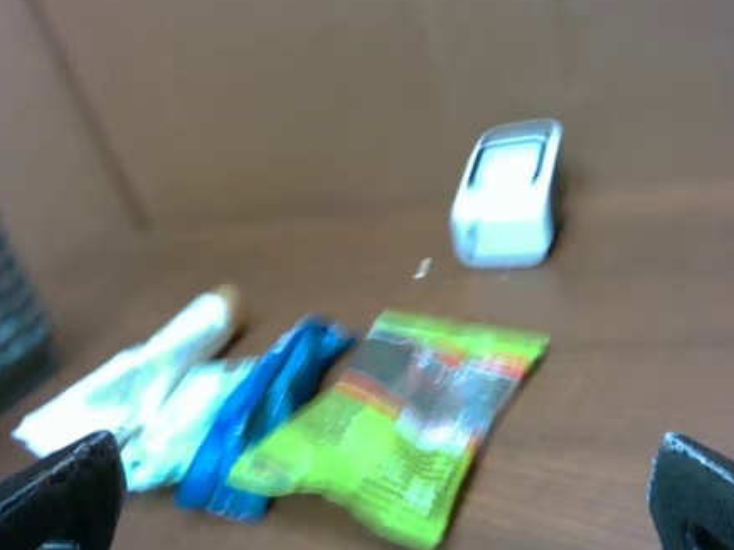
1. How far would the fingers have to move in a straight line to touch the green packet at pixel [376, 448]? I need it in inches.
The fingertips are 9.2in from the green packet at pixel [376, 448].
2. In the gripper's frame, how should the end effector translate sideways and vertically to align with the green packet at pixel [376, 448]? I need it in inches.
In the tool frame, pointing the fingers straight at the green packet at pixel [376, 448] calls for a shift of 0.2in to the left and 6.3in down.
